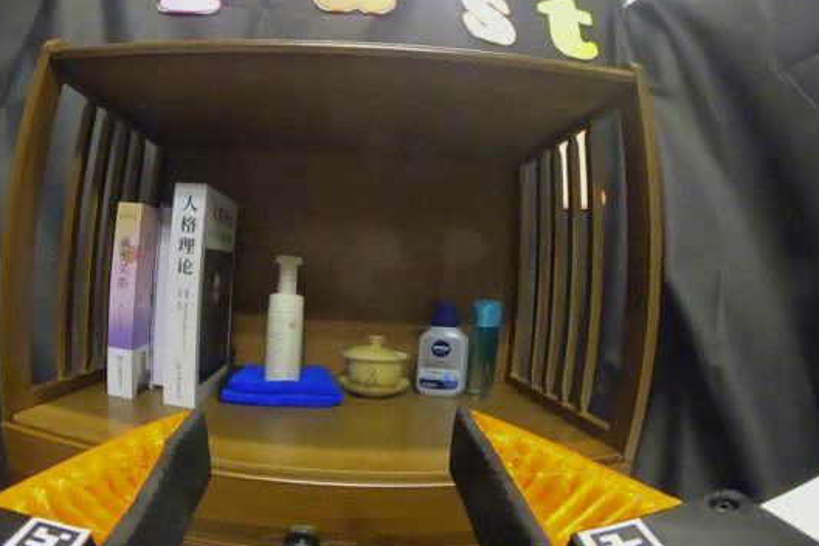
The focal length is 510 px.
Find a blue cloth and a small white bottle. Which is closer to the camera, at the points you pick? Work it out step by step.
Blue cloth: at (314, 391), depth ≈ 52.8 cm
Small white bottle: at (287, 306), depth ≈ 59.6 cm
Compare the depths: 52.8 < 59.6
Answer: blue cloth
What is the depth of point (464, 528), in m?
0.313
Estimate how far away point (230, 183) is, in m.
0.722
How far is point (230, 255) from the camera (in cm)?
62.5
